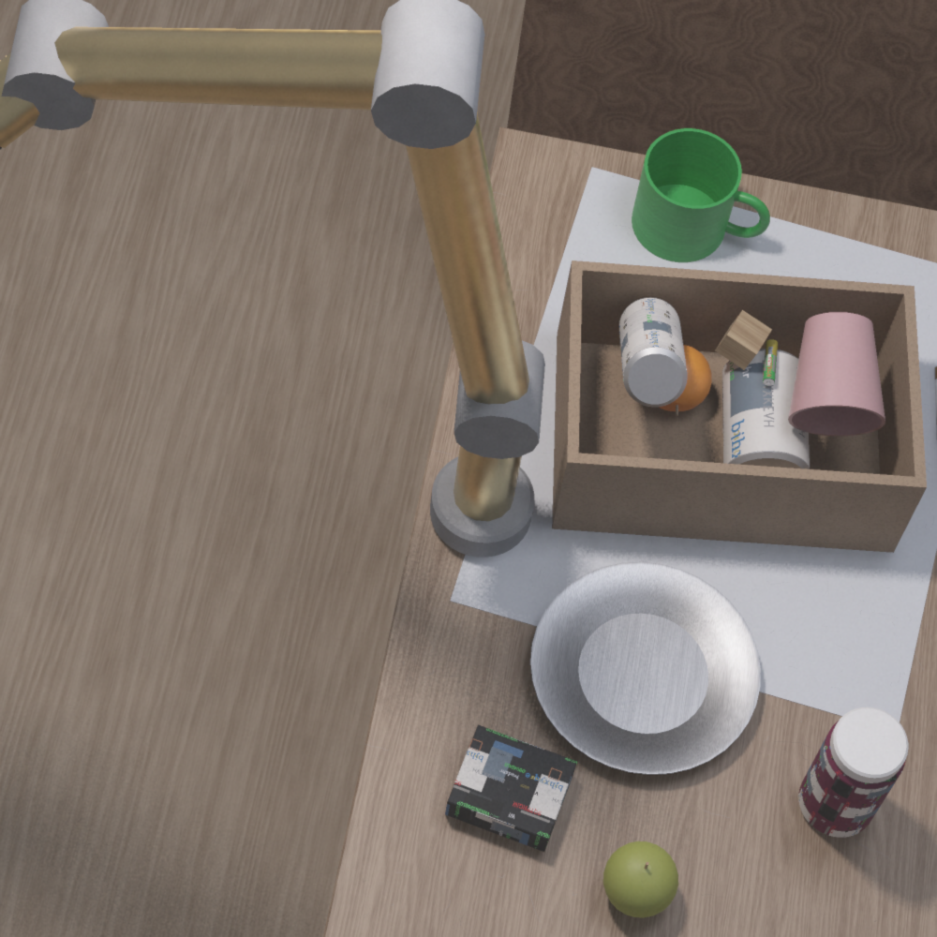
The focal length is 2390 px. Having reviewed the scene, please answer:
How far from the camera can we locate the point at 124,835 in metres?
2.876

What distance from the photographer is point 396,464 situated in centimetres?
315.0

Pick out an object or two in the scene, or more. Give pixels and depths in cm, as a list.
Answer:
- plate (646, 667): 201.1 cm

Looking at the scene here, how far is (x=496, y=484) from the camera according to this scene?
1976mm

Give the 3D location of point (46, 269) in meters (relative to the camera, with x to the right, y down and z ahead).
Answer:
(-0.575, -0.271, 3.256)

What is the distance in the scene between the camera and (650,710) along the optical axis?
199.2cm

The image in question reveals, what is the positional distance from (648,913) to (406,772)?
0.231m

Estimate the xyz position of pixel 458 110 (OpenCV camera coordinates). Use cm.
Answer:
(-0.6, -22.9, 152.3)

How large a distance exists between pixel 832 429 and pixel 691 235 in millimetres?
238

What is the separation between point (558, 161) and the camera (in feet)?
7.428

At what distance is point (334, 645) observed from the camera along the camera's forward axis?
3.018m

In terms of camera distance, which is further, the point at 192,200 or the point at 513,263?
the point at 192,200

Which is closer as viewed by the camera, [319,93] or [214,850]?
[319,93]

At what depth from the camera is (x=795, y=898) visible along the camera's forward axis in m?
1.928

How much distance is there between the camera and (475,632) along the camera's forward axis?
2021 millimetres

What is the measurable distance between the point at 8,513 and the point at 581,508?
124.3 cm

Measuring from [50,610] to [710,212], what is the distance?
1.210 metres

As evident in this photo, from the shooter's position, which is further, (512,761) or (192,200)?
(192,200)
